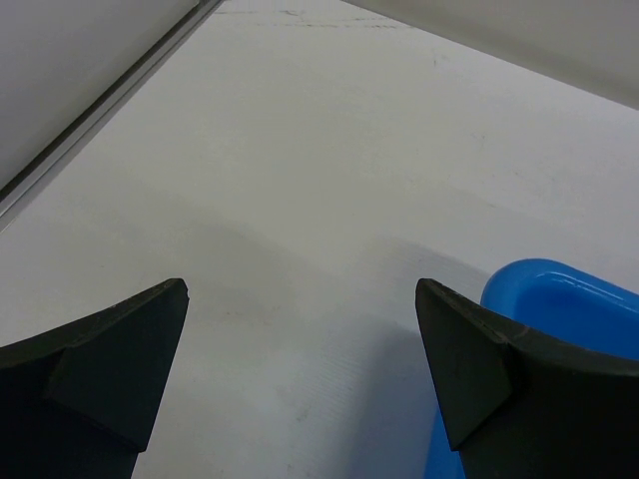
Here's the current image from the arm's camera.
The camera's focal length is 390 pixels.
**gap between jaw tips and the blue plastic bin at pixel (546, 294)? Round it.**
16 cm

